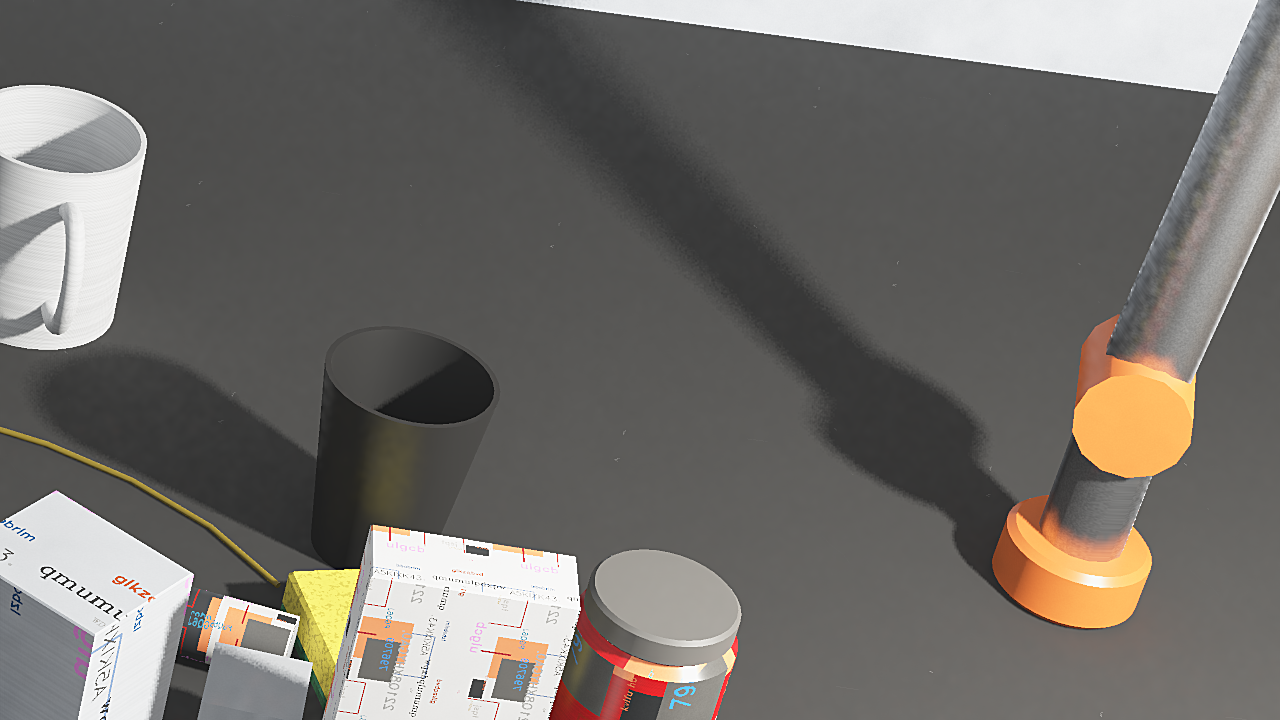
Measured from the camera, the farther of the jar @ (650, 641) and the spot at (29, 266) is the spot at (29, 266).
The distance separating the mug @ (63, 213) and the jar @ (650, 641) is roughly 0.42 metres.
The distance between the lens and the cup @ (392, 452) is 1.69 metres.
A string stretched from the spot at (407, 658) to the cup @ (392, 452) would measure 0.22 metres.
